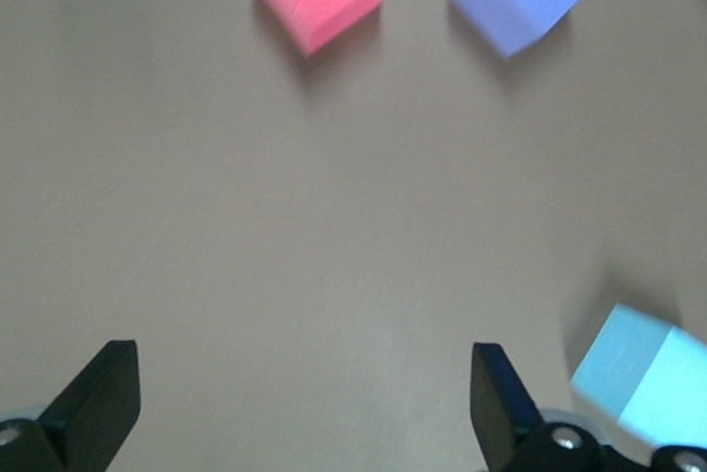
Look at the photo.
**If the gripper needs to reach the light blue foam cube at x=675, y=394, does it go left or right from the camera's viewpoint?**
Right

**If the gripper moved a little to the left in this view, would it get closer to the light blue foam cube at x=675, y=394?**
No

